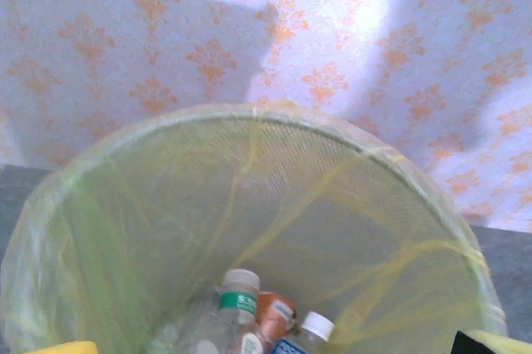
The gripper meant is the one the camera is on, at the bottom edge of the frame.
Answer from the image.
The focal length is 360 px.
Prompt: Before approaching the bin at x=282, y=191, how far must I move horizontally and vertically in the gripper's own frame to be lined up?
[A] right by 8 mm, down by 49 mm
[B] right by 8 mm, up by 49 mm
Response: A

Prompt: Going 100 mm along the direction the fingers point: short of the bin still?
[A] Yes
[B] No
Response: A

